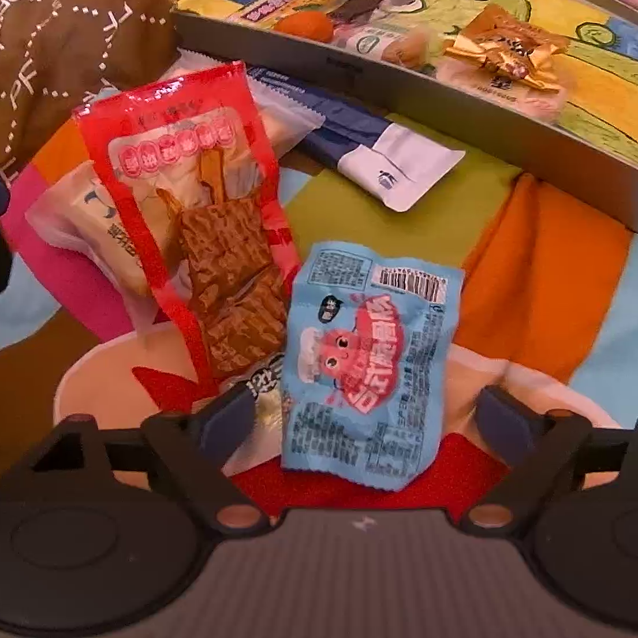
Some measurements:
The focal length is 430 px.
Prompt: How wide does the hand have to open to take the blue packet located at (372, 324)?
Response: approx. 5.9 centimetres

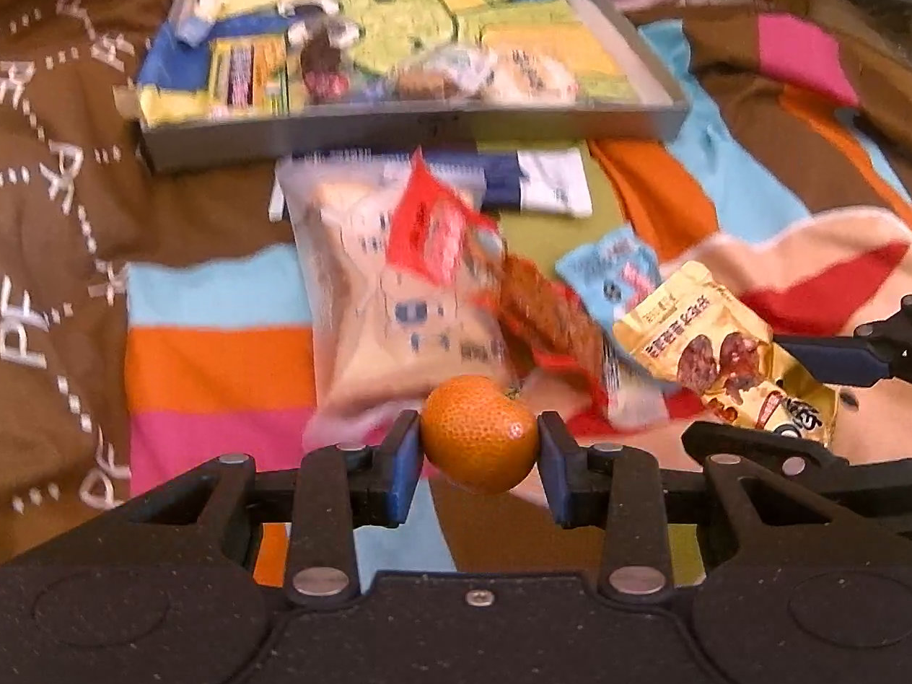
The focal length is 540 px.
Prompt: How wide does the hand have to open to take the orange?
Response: approx. 3.5 centimetres

